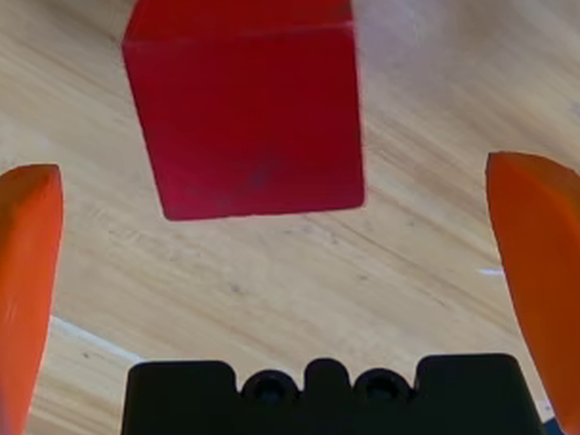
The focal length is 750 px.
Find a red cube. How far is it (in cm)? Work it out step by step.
Location: (248, 81)
Edge pixels: (133, 89), (357, 72)
Size in the image = √((357 − 133)² + (89 − 72)²) = 225 px
Real size ≈ 3.8 cm
Distance from the camera = focal length × real size ÷ size in the image = 750 × 3.8 ÷ 225 = 12.7 cm
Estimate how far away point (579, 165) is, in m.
0.18
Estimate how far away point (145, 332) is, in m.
0.23
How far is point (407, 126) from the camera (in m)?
0.18
